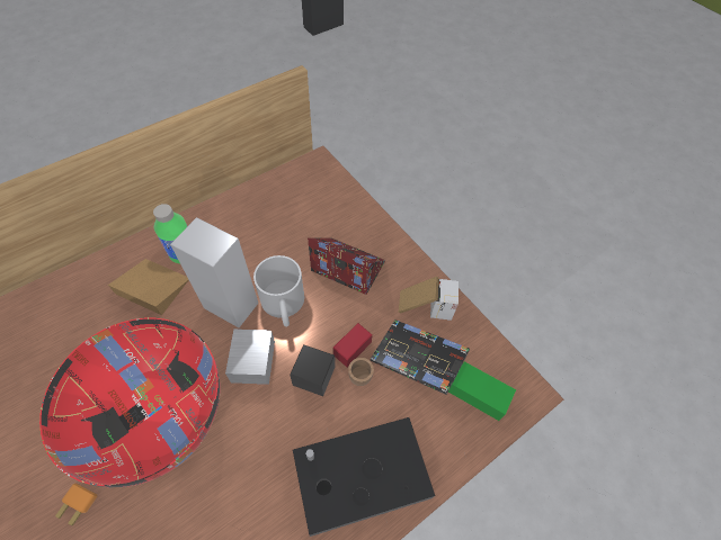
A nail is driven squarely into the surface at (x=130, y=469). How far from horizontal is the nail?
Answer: about 43 deg
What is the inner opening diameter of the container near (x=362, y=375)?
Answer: about 3 centimeters
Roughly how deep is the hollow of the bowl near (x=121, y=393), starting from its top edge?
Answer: about 9 centimeters
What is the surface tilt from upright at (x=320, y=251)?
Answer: about 0 deg
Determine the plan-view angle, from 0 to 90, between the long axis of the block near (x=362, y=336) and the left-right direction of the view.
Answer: about 48 deg
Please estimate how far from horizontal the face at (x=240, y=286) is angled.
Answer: about 90 deg
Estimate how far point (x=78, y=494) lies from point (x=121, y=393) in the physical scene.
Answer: about 15 centimeters
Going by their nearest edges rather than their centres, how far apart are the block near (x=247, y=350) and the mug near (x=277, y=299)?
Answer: about 2 centimeters
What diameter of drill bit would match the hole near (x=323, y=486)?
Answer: about 2 centimeters
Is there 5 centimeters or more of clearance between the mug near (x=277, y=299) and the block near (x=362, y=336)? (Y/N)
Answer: Y
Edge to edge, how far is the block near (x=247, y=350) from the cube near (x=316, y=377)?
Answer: about 4 centimeters
